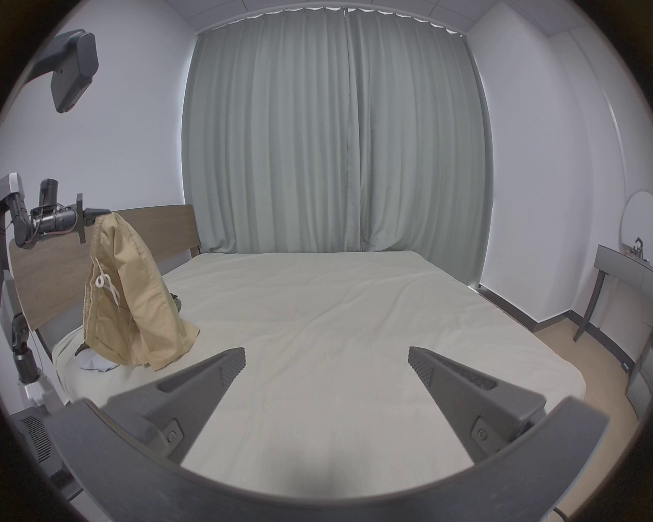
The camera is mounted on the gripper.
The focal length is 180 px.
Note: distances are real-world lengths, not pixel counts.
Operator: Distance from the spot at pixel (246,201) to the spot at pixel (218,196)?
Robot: 0.26 metres.
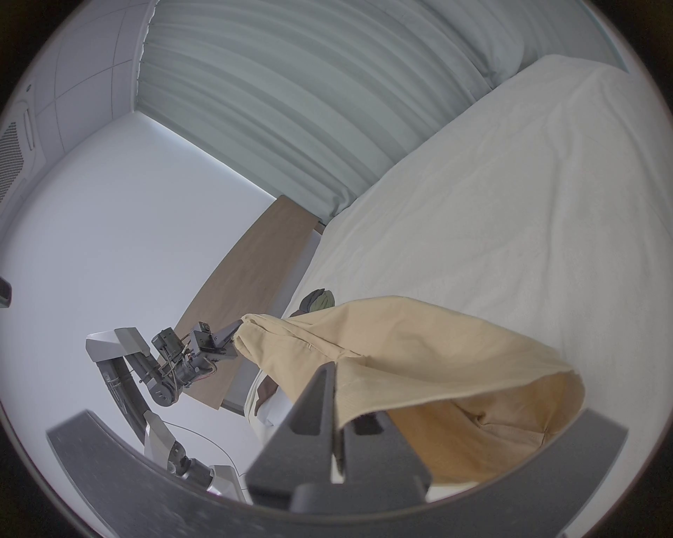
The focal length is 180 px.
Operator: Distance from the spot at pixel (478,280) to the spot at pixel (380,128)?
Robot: 1.05 metres.
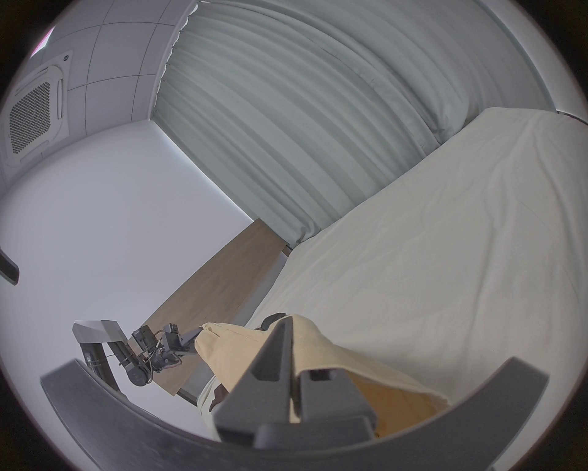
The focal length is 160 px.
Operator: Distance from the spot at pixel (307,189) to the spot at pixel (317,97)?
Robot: 0.67 metres.
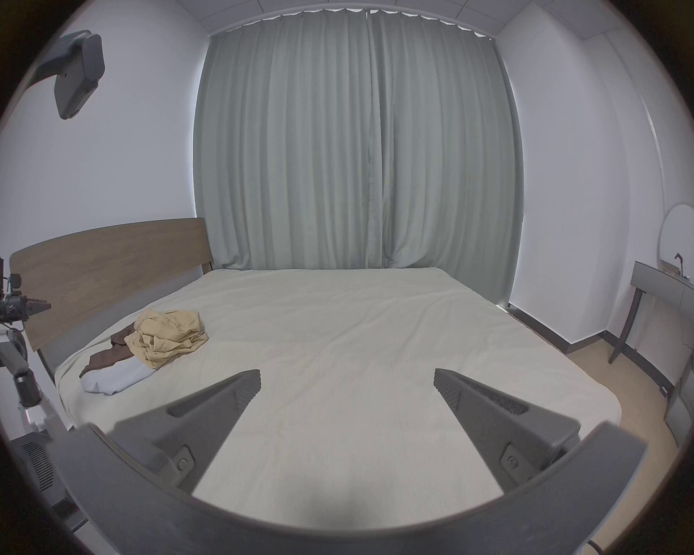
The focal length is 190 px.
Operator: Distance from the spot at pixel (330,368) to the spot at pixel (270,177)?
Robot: 1.37 metres.
